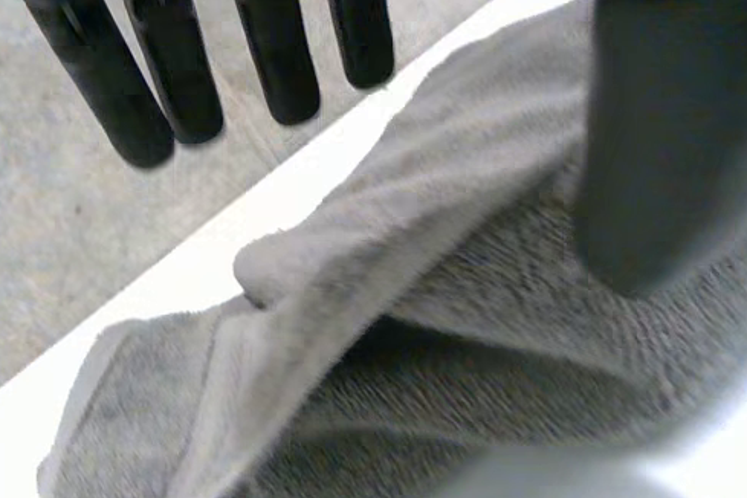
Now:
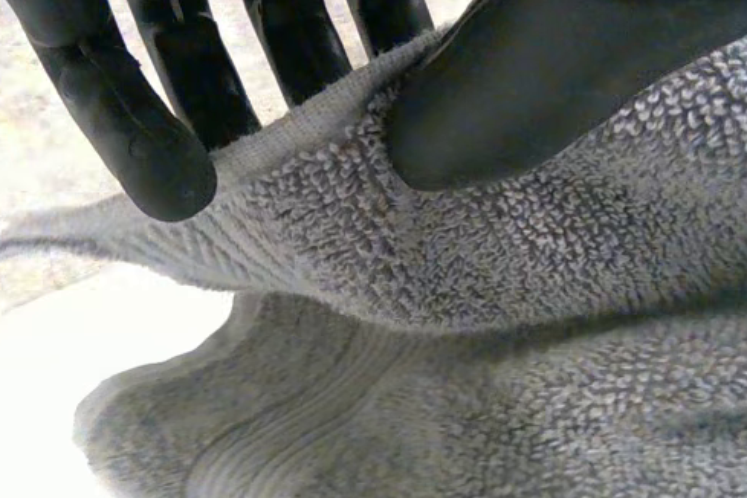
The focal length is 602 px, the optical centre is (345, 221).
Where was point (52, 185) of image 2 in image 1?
[7, 268]
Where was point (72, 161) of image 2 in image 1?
[18, 242]
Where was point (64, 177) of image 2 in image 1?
[16, 258]
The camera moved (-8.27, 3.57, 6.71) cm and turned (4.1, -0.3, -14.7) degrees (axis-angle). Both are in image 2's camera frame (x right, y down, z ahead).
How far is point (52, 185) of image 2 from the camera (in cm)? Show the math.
Match in image 1: (7, 268)
Lens distortion: small
Without the rotation = (7, 268) rotated by (-4.1, 0.3, 14.7) degrees = (4, 224)
Shift in x = 4 - 52 = -48 px
Pixels from centre = 4 - 345 = -341 px
Depth = (focal length × move right - pixels from centre × move ahead) / shift = (602 × (-8.27) - (-341) × 6.71) / (-48) = (-4978.54 - (-2288.11)) / (-48) = -2690.43 / (-48) = 56.1 cm
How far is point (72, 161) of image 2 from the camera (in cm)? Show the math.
Match in image 1: (18, 242)
Lens distortion: small
Without the rotation = (18, 242) rotated by (-4.1, 0.3, 14.7) degrees = (22, 201)
Shift in x = 22 - 72 = -50 px
Pixels from centre = 22 - 345 = -323 px
Depth = (focal length × move right - pixels from centre × move ahead) / shift = (602 × (-8.27) - (-323) × 6.71) / (-50) = (-4978.54 - (-2167.33)) / (-50) = -2811.21 / (-50) = 56.2 cm
